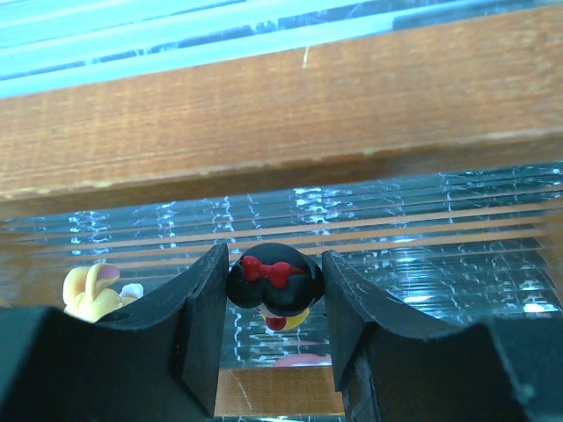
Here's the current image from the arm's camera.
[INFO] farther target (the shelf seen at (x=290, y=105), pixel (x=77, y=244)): pixel (x=77, y=244)
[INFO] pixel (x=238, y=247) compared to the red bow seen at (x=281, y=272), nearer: red bow seen at (x=281, y=272)
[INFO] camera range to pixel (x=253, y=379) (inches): 6.2
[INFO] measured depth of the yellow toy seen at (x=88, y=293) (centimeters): 14.4
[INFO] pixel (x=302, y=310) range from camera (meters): 0.131
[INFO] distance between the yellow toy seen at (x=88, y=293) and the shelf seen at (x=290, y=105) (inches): 5.4
